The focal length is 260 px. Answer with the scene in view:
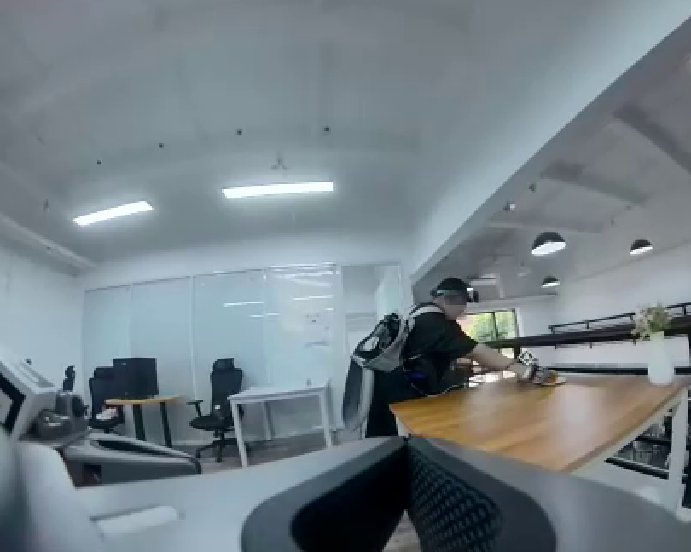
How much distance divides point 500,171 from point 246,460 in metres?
3.75

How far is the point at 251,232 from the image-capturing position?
4.15m

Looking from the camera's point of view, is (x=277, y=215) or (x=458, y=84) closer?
(x=458, y=84)

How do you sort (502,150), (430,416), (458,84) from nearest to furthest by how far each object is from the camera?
1. (430,416)
2. (502,150)
3. (458,84)

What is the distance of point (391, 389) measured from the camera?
136.0 centimetres

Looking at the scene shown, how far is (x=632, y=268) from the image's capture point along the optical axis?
392.3 cm

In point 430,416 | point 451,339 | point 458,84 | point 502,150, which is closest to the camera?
point 430,416

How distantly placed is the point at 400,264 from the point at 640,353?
6.43m

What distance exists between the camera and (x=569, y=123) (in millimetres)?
1013

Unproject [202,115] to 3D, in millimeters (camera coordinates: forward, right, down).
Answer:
(2808, -1766, -1921)

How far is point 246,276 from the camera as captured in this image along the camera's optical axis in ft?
12.97

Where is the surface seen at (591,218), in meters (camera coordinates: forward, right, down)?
(4.439, 5.791, -1.645)

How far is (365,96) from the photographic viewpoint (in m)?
2.73

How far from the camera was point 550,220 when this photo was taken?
4.80 meters

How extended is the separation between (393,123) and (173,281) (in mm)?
3901

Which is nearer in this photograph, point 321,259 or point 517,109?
point 517,109

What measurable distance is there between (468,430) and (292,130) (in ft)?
11.83

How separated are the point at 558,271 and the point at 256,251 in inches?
333.15

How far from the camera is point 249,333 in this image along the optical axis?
3.72 metres

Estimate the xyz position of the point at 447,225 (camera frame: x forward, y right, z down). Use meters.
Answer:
(2.708, 1.119, -0.590)

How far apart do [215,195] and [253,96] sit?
1.89 m

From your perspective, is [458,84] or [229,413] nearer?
[458,84]

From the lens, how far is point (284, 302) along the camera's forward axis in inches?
152.57
